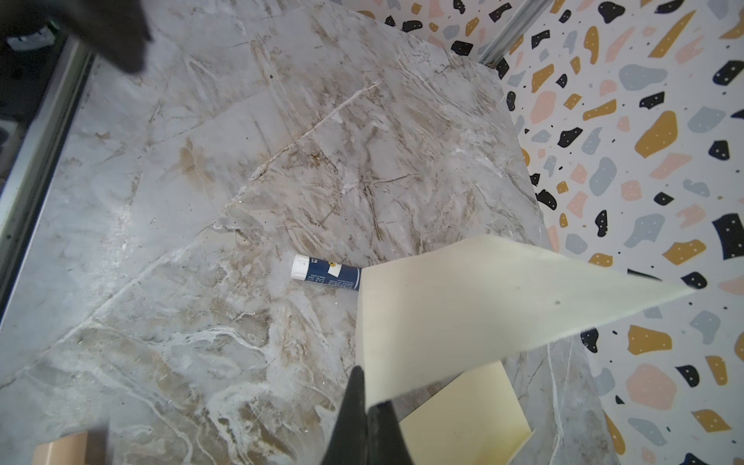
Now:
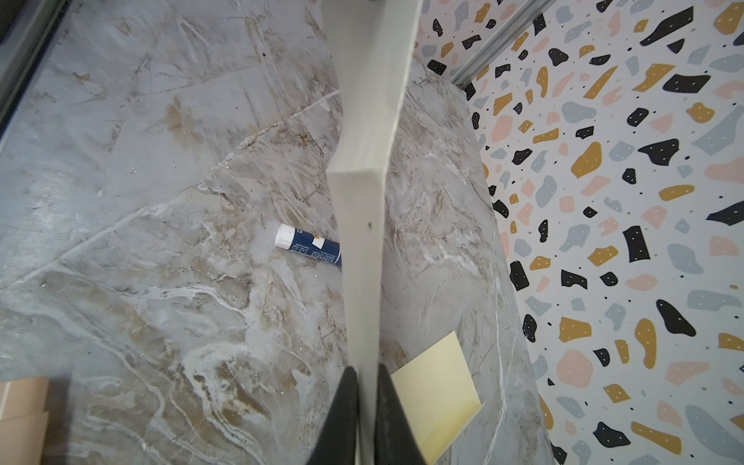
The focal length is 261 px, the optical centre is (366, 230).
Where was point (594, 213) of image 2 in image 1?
[670, 199]
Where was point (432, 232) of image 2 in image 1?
[463, 239]
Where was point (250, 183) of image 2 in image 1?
[263, 214]
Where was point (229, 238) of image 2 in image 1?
[246, 275]
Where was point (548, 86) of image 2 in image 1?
[599, 50]
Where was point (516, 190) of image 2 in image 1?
[565, 177]
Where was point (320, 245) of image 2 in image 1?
[336, 273]
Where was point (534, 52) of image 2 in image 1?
[579, 11]
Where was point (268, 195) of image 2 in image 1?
[282, 224]
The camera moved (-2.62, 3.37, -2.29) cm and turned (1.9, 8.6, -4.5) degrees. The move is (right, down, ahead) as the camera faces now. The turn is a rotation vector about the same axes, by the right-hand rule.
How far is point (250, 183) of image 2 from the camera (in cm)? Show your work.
Same point in image 1: (263, 214)
Lens distortion: small
Corrected for the turn = (263, 214) rotated by (-1.9, -8.6, 4.5) degrees = (216, 212)
Shift in x = 216 - 250 = -34 px
Pixels from centre = 216 - 366 = -150 px
Depth = (focal length * move right - pixels from centre * move ahead) / shift = (261 * (-2.62) - (-150) * (-2.29)) / (-34) = (-683.82 - 343.5) / (-34) = -1027.32 / (-34) = 30.2 cm
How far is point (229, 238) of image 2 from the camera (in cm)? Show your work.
Same point in image 1: (246, 275)
Lens distortion: small
Corrected for the turn = (246, 275) rotated by (-1.9, -8.6, 4.5) degrees = (190, 276)
Shift in x = 190 - 229 = -39 px
Pixels from centre = 190 - 366 = -176 px
Depth = (focal length * move right - pixels from centre * move ahead) / shift = (261 * (-2.62) - (-176) * (-2.29)) / (-39) = (-683.82 - 403.04) / (-39) = -1086.86 / (-39) = 27.9 cm
